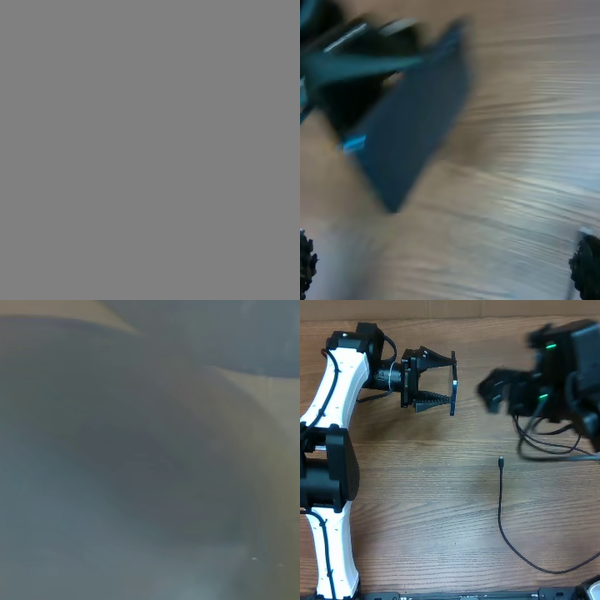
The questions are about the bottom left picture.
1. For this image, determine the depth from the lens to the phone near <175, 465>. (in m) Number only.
0.072
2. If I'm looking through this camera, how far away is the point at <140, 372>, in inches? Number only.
2.6
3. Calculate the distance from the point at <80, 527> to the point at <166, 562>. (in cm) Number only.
1.6
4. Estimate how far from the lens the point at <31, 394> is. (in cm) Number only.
6.8
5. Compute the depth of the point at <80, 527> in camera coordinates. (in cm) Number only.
7.7
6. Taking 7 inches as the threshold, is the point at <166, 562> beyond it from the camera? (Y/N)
N
